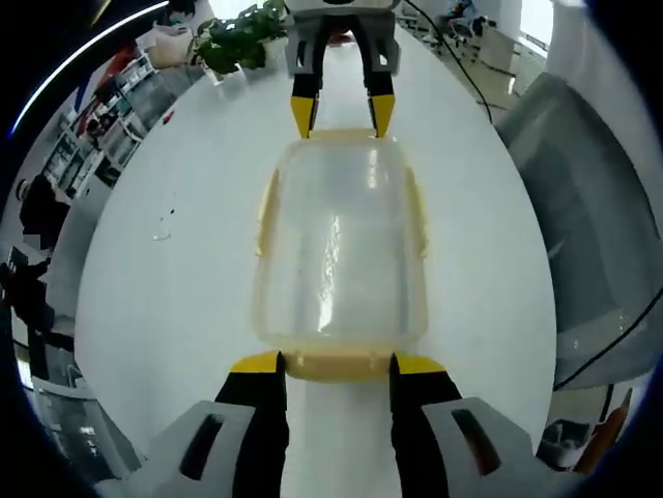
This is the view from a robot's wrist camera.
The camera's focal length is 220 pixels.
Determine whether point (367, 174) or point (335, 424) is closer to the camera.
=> point (335, 424)
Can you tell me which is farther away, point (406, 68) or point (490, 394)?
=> point (406, 68)
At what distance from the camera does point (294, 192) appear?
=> approximately 22.3cm
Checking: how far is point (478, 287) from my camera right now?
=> approximately 19.4cm
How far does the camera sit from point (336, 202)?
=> approximately 21.4cm
